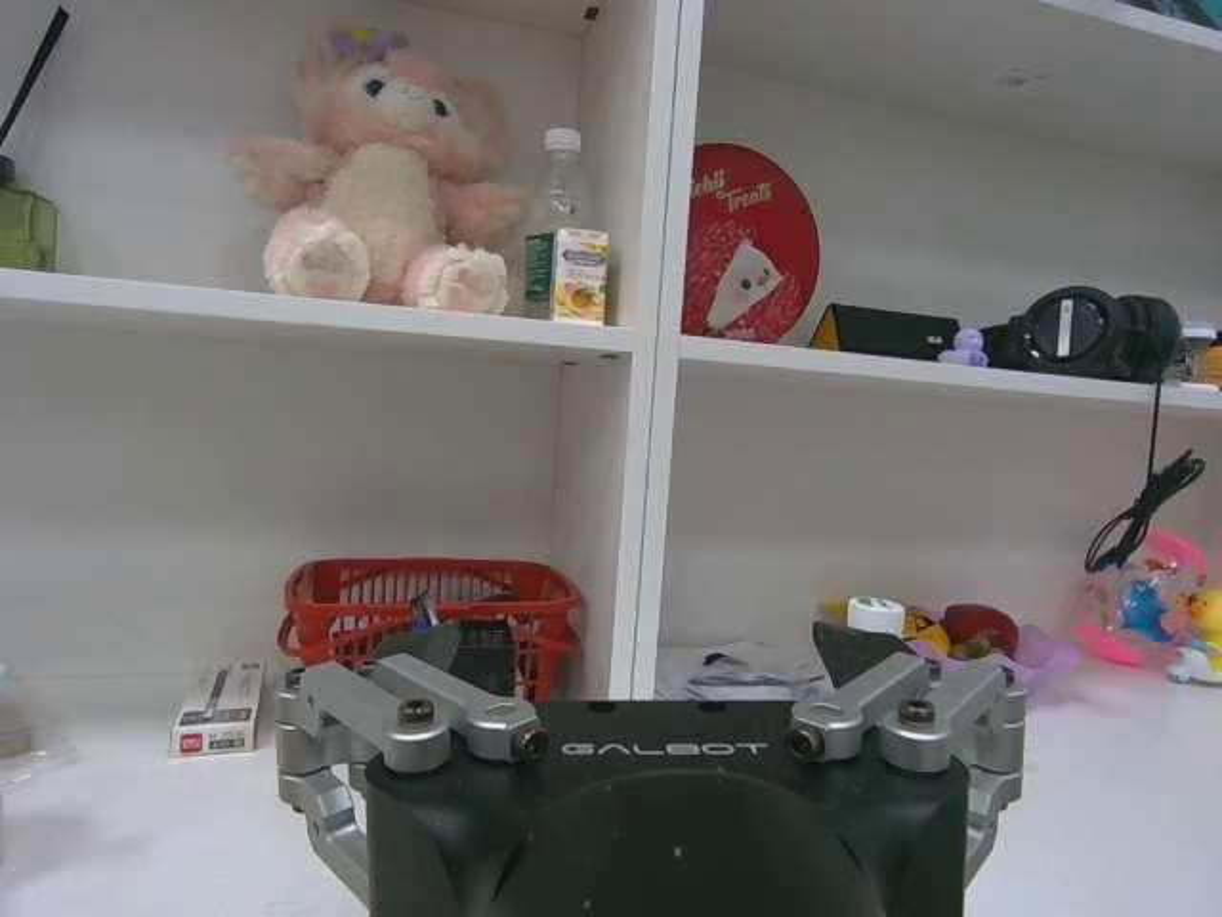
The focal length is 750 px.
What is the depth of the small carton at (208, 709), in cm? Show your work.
True size: about 5.7 cm
Edges: (180, 709), (256, 709)
Size in pixels = 256 - 180 = 76 px
Distance = focal length * true size / size in pixels = 750 * 5.7 / 76 = 56.2 cm
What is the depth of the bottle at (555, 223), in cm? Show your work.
True size: about 6.1 cm
Edges: (526, 223), (594, 223)
Size in pixels = 594 - 526 = 68 px
Distance = focal length * true size / size in pixels = 750 * 6.1 / 68 = 67.3 cm
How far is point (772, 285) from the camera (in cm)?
77.4
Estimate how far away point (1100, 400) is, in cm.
71.5
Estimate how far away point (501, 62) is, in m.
0.749
